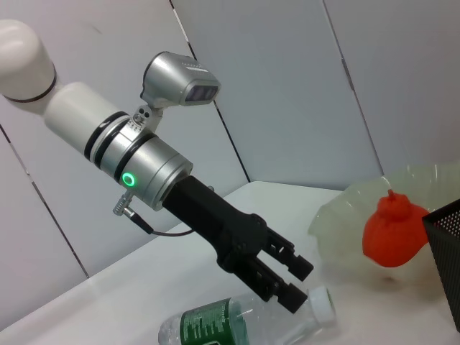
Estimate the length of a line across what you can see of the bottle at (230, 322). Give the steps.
Physical size ≈ 18.0 cm
Opposite edges: (160, 329), (334, 313)
Size in the image = sqrt((334 - 160)^2 + (329 - 313)^2) = 175 px
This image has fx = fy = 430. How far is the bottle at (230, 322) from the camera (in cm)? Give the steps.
Distance from the camera = focal length * physical size / size in the image = 430 * 18.0 / 175 = 44.2 cm
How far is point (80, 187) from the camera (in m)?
0.871
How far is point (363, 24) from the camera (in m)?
0.555
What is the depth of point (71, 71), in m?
0.835
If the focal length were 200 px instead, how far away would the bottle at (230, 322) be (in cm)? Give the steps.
Distance from the camera = focal length * physical size / size in the image = 200 * 18.0 / 175 = 20.6 cm
